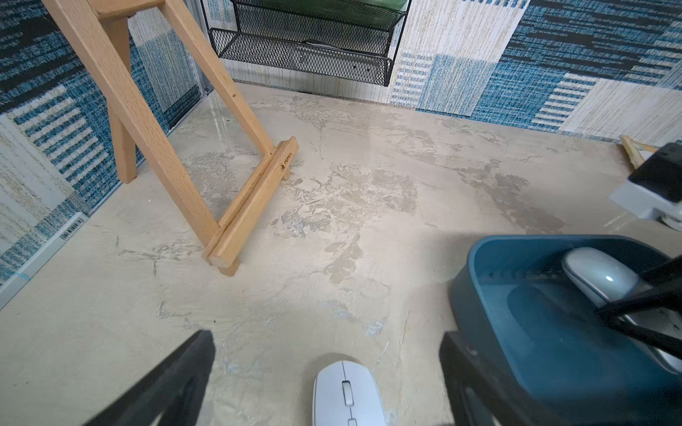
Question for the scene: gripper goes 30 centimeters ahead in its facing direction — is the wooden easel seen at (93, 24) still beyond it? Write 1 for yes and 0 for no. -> 0
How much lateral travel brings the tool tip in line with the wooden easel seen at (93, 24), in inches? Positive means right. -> -6.1
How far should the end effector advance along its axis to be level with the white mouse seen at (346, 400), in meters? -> 0.038
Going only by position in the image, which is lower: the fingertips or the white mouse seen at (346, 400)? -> the white mouse seen at (346, 400)
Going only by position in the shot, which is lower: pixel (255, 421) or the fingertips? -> pixel (255, 421)
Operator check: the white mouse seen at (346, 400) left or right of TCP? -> right
